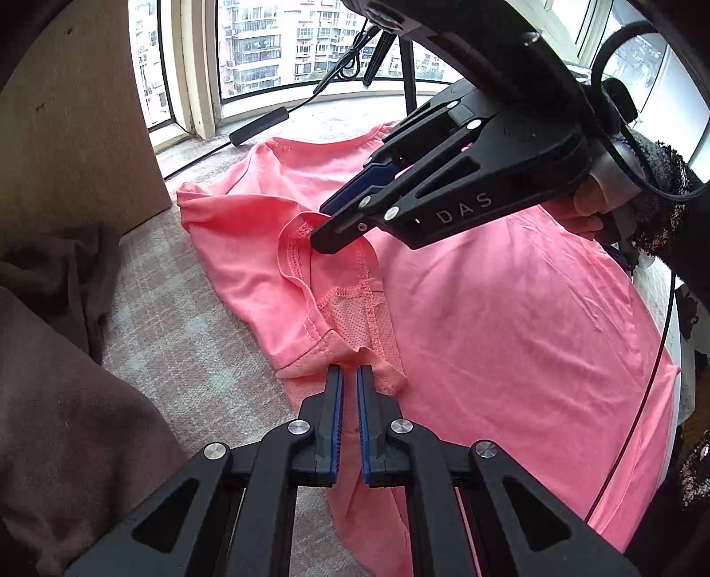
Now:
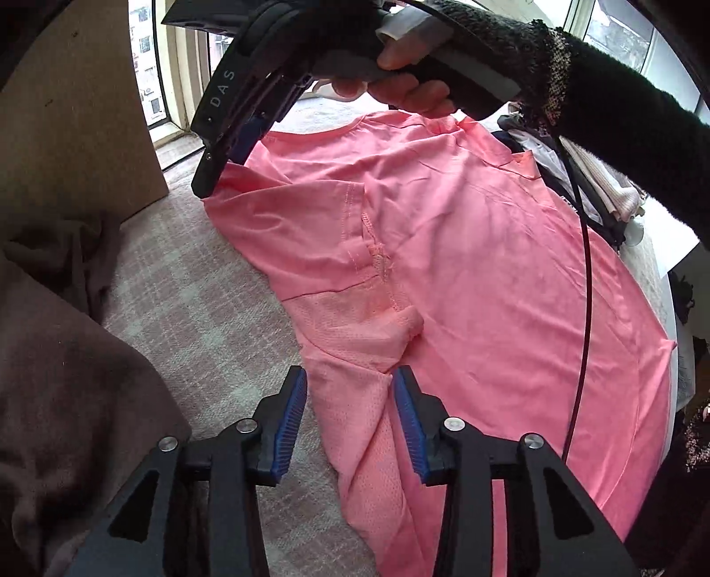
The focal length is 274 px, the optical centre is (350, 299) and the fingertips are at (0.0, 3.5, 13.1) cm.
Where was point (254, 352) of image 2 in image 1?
[268, 398]
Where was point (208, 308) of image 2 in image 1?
[217, 346]
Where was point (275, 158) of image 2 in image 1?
[287, 171]
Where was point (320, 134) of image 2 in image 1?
[335, 144]
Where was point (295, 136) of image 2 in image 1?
[309, 146]
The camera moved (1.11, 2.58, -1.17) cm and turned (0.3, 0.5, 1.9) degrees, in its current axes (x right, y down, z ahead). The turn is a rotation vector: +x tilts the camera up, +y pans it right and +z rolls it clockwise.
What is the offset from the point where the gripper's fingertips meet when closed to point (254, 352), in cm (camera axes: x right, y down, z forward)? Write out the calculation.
Match in image 1: (268, 398)
Lens distortion: too large to triangulate
Estimated depth ≈ 15.1 cm
Right of the camera ≈ -5.6 cm
Down from the camera ≈ 3.1 cm
From the fingertips = (right, down, depth) - fingertips = (-5.6, 3.1, 15.1) - (0.0, 3.5, 13.1) = (-5.6, -0.4, 2.0) cm
Is that point where the fingertips would close? no
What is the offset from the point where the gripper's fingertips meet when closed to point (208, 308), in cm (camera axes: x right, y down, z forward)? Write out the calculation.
Match in image 1: (217, 346)
Lens distortion: too large to triangulate
Estimated depth ≈ 16.0 cm
Right of the camera ≈ -9.2 cm
Down from the camera ≈ 0.6 cm
From the fingertips = (right, down, depth) - fingertips = (-9.2, 0.6, 16.0) - (0.0, 3.5, 13.1) = (-9.2, -2.9, 2.9) cm
Is that point where the fingertips would close? no
